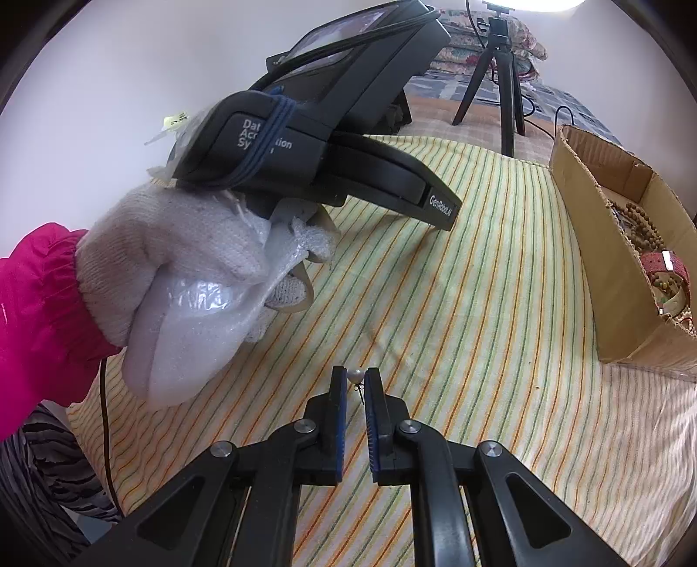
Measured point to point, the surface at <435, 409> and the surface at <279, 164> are 12.6cm apart.
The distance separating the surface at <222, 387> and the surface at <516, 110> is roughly 48.6cm.
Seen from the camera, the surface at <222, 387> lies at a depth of 14.9cm.
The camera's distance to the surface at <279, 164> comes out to 6.3cm.
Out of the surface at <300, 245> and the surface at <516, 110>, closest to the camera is the surface at <300, 245>.
